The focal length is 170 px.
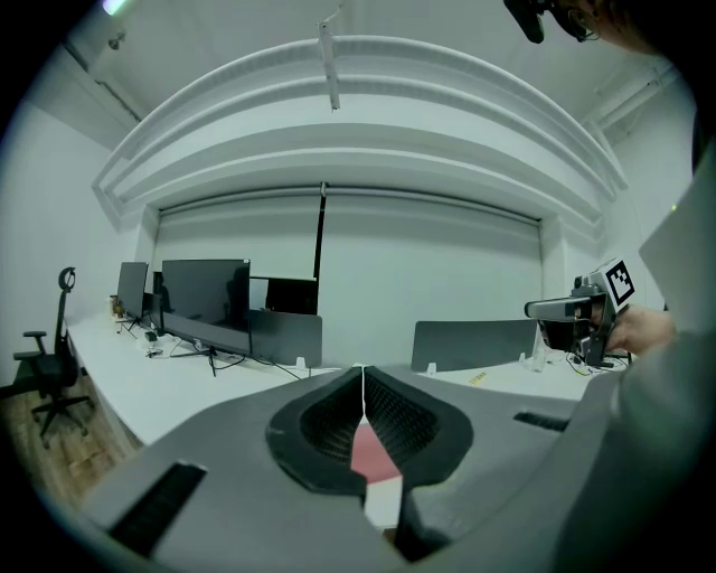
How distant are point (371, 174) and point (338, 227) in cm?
37.9

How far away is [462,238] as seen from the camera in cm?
99.9

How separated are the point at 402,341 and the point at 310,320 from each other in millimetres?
580

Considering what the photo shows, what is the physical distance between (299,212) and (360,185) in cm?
43.5

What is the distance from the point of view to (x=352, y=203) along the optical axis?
1.018m

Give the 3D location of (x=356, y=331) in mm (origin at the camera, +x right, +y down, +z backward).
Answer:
(-18, 281, -993)

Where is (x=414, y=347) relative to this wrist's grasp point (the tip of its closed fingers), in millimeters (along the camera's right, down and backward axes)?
(238, 226, -602)

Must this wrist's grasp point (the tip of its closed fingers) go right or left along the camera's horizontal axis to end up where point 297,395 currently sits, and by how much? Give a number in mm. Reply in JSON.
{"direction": "left", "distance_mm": 38}

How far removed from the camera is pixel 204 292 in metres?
0.567

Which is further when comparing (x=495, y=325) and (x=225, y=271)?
(x=495, y=325)

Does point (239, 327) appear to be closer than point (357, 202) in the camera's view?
Yes

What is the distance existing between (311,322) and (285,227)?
2.229 ft

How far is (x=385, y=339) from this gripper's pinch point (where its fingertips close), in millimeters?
932

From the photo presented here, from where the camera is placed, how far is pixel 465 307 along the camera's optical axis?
98.5 cm

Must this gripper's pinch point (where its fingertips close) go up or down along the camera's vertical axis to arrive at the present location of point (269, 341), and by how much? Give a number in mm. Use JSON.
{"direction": "down", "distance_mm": 210}

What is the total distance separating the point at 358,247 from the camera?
1008 mm

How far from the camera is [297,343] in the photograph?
2.327 feet

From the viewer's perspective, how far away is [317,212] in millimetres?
1021

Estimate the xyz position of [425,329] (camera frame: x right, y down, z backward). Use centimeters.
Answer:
(29.3, 19.8, -70.9)

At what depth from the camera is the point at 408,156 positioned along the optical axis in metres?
0.811

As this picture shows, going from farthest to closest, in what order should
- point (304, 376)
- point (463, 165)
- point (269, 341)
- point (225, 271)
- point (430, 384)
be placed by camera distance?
point (463, 165), point (269, 341), point (304, 376), point (225, 271), point (430, 384)

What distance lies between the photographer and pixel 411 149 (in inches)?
32.84

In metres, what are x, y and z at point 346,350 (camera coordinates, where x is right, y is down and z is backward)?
(-0.080, 0.402, -0.991)

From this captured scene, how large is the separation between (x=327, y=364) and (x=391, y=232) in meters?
0.912

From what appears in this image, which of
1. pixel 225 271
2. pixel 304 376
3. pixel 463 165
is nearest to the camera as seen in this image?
pixel 225 271

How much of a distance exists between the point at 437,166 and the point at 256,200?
1209mm

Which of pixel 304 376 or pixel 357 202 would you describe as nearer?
pixel 304 376
